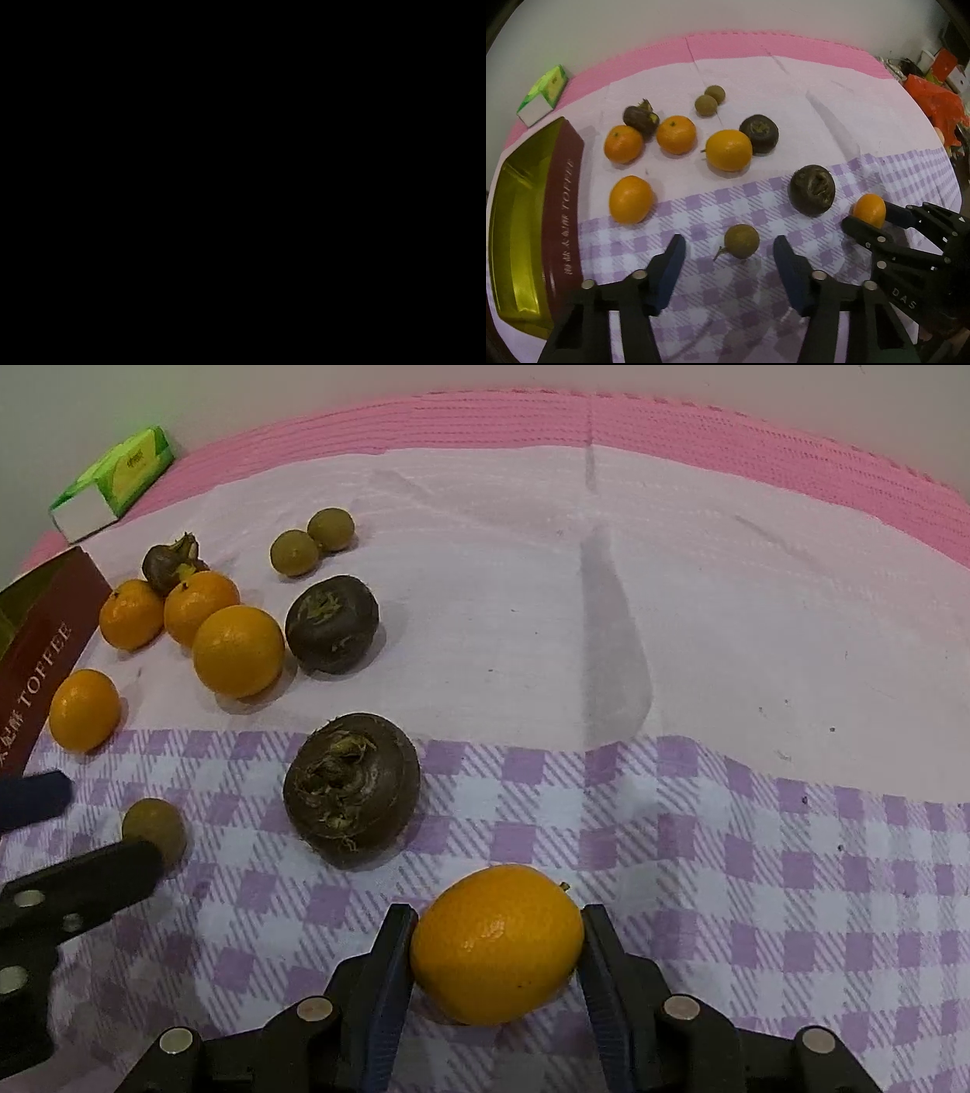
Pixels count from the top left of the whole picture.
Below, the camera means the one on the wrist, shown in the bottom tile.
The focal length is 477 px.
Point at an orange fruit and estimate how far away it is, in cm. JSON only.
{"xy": [499, 944], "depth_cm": 9.4}
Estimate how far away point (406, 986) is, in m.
0.097
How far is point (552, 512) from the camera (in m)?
0.210
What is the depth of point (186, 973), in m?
0.124
